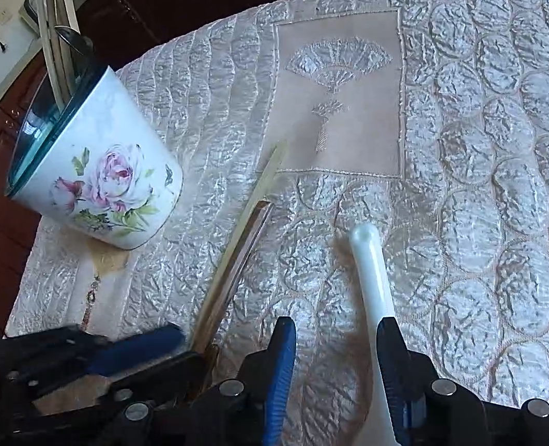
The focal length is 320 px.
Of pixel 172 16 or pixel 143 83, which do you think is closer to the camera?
pixel 143 83

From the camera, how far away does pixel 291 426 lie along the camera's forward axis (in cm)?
12.5

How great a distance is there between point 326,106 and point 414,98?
0.059m

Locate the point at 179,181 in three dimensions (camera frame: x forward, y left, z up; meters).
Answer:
(0.249, 0.077, 0.034)

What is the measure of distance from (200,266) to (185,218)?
46 millimetres

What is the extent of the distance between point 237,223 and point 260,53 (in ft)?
0.485

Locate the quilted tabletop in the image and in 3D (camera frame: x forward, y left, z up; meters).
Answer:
(535, 138), at (0.127, -0.139, 0.051)

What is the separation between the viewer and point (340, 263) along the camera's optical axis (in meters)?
0.153

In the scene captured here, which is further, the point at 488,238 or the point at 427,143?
the point at 427,143

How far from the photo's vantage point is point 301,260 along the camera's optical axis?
16.4 centimetres

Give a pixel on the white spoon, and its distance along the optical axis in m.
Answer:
(377, 293), 0.133 m

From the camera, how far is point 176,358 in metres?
0.146

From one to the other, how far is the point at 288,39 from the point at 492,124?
0.545 ft

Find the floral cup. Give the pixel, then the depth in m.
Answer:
(100, 170), 0.180 m

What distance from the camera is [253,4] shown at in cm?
77.8

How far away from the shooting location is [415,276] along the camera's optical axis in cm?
13.2

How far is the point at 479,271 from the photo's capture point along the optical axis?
117 mm

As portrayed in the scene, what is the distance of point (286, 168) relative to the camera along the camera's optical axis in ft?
0.651

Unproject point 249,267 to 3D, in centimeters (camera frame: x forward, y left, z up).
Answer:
(17.7, 1.4, -2.5)

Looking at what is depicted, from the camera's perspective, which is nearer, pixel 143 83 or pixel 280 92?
pixel 280 92
